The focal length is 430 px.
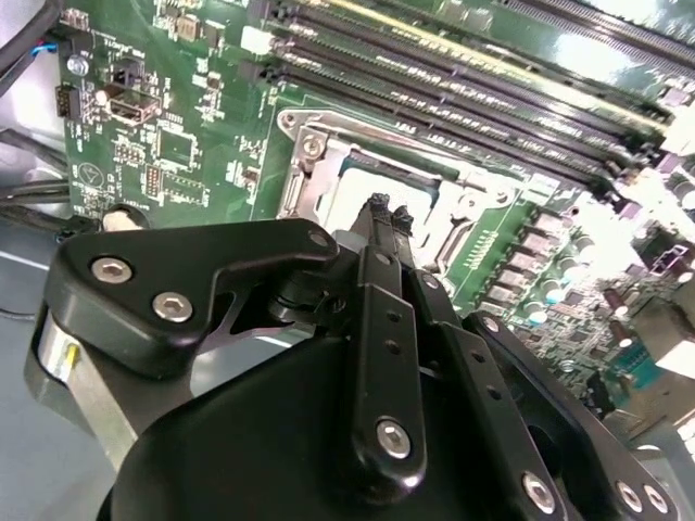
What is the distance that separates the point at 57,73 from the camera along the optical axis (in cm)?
19.0

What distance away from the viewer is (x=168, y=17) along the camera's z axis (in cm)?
15.9

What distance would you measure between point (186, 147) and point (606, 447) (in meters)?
0.181

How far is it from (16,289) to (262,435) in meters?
0.218

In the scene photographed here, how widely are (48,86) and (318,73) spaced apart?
0.130 meters

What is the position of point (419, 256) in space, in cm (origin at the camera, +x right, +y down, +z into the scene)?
(3.4, -0.1, 19.7)

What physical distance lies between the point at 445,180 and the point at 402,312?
98 millimetres

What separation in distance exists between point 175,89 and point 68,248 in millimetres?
124

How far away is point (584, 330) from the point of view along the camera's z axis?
0.218 m

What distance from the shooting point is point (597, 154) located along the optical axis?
164 millimetres

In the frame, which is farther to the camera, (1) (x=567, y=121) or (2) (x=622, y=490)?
(1) (x=567, y=121)

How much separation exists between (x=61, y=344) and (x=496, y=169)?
15.8cm

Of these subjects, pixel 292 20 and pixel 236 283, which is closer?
pixel 236 283

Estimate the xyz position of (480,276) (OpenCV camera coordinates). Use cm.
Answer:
(6.5, 0.9, 20.7)

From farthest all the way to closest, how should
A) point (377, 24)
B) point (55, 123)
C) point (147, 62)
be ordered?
point (55, 123) → point (147, 62) → point (377, 24)

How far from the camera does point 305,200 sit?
0.188 meters

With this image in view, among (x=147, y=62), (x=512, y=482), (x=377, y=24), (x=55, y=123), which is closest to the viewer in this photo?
(x=512, y=482)

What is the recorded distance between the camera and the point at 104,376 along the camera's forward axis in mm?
68

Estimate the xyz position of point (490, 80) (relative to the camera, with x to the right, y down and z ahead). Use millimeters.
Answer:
(52, -64, 155)

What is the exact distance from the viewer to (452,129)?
0.546ft

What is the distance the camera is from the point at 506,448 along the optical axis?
0.069 m

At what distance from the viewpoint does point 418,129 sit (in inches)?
6.62
